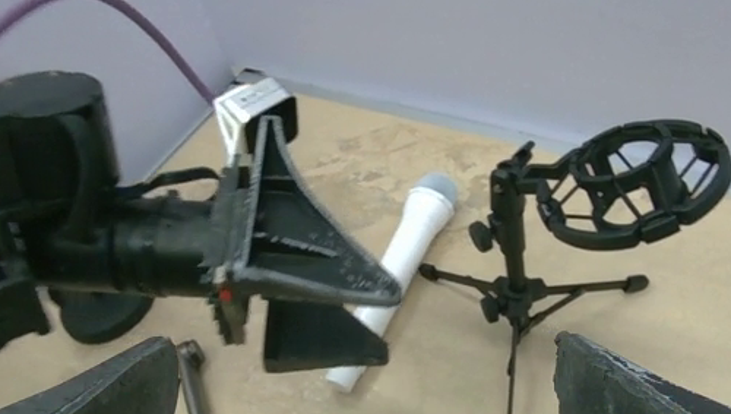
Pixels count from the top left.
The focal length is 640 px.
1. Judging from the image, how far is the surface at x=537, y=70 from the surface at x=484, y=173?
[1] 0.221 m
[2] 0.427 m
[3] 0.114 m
[3]
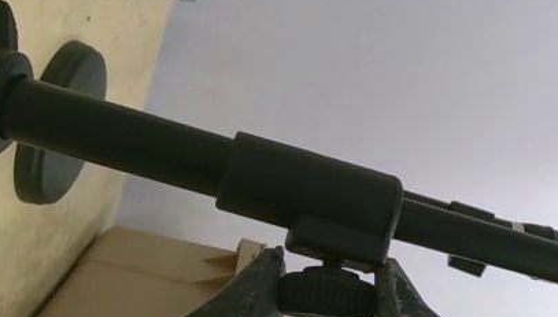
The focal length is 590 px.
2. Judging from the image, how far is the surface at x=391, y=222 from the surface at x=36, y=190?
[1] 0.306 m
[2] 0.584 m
[1]
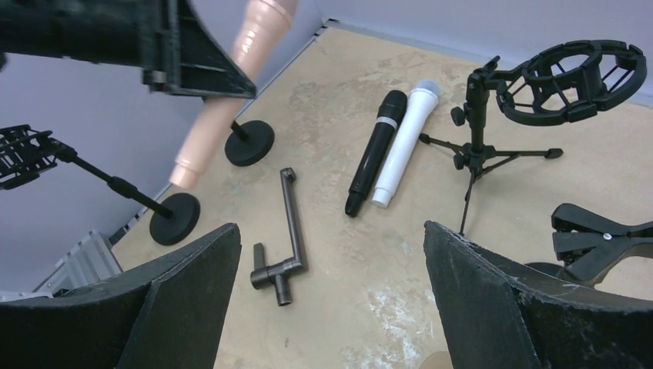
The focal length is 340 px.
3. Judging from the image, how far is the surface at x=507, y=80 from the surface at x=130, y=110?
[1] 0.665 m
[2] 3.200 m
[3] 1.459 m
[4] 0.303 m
[1]
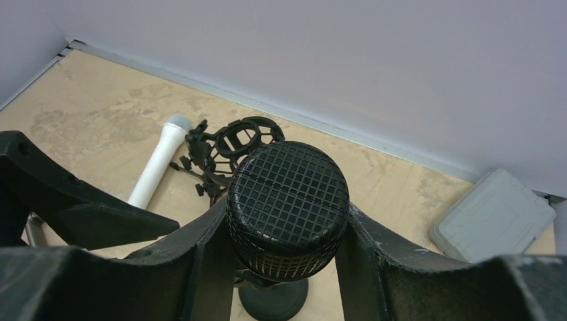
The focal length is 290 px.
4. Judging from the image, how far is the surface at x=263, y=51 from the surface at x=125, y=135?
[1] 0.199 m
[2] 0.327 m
[2]
